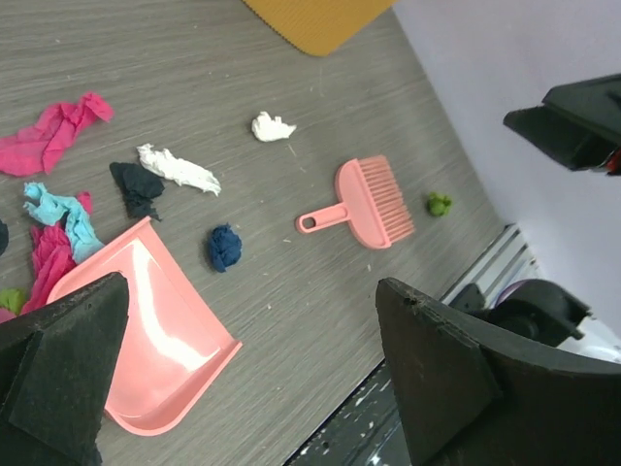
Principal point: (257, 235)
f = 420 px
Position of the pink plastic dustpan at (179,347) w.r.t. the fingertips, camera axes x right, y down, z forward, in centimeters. -6.4, 7.7, 20.8
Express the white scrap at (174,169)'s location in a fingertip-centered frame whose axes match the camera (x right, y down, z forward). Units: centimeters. -7.5, -7.9, 23.6
